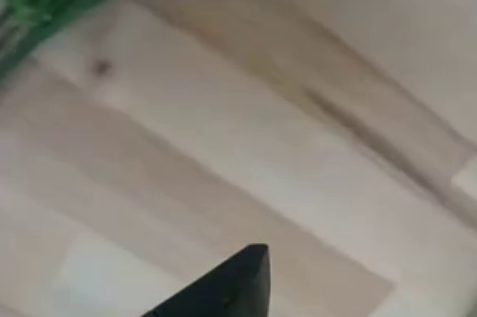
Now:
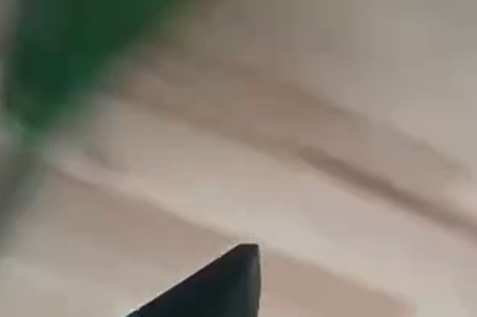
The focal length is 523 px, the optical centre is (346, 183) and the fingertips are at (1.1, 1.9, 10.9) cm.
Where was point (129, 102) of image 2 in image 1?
[146, 8]
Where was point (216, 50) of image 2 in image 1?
out of view
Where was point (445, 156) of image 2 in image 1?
[461, 137]
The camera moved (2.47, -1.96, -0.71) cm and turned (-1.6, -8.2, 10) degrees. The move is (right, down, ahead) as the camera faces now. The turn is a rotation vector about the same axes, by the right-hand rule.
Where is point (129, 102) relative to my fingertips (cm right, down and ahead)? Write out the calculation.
In image 1: (146, 8)
Lens distortion: small
Corrected for the turn = (146, 8) rotated by (1.6, 8.2, -10) degrees = (199, 30)
Disparity in y = 30 - 102 = -72 px
Pixels from centre = 30 - 183 = -153 px
Depth = (focal length * move down - pixels from centre * move ahead) / disparity = (523 * (-1.96) - (-153) * (-0.71)) / (-72) = (-1025.08 - 108.63) / (-72) = -1133.71 / (-72) = 15.7 cm
Right of the camera = (x - centre x) * depth / focal length = (129 - 346) * 15.7 / 523 = -6.5 cm
Down from the camera = (y - centre y) * depth / focal length = (102 - 183) * 15.7 / 523 = -2.4 cm
From the fingertips = (right, down, depth) - fingertips = (-6.5, -2.4, 15.7) - (1.1, 1.9, 10.9) = (-7.6, -4.3, 4.8) cm
Would the fingertips close on that exact spot? no
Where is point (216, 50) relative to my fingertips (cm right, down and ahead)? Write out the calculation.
In image 1: out of view, so can't triangulate
Depth by eye ~ 15.3 cm
Right of the camera = (x - centre x) * depth / focal length = (216 - 346) * 15.3 / 523 = -3.8 cm
Down from the camera = (y - centre y) * depth / focal length = (50 - 183) * 15.3 / 523 = -3.9 cm
From the fingertips = (right, down, depth) - fingertips = (-3.8, -3.9, 15.3) - (1.1, 1.9, 10.9) = (-4.9, -5.8, 4.4) cm
Would the fingertips close on that exact spot? no
